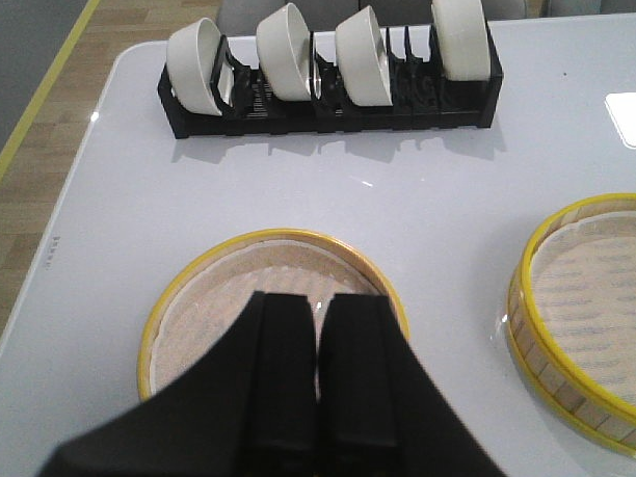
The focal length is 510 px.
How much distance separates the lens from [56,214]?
0.60 metres

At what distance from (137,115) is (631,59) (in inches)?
26.65

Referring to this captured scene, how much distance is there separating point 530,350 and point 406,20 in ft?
2.15

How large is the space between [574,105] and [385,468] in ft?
2.24

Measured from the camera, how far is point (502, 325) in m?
0.48

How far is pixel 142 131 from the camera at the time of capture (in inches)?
26.59

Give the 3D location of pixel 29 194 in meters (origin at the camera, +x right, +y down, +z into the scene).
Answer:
(-0.970, -0.148, 1.728)

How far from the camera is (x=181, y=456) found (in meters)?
0.06

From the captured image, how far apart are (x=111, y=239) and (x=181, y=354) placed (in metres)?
0.19

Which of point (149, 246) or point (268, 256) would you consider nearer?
point (268, 256)

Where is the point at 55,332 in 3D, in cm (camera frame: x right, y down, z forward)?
(-25.8, 9.2, 51.1)

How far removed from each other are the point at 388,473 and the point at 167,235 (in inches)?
20.91

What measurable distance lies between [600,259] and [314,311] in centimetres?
26.8

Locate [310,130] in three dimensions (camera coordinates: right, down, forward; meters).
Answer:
(-0.010, -0.139, 0.648)

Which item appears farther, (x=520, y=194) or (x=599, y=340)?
(x=520, y=194)

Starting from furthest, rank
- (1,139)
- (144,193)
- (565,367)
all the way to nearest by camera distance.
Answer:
1. (1,139)
2. (144,193)
3. (565,367)

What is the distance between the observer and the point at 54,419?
1.512 feet

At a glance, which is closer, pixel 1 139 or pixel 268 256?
pixel 268 256

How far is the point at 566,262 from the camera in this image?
47.6 centimetres

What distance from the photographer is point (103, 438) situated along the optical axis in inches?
2.59

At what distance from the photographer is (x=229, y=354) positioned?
8.7cm

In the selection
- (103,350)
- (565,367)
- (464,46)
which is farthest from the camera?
(464,46)

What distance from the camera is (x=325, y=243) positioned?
1.572 feet
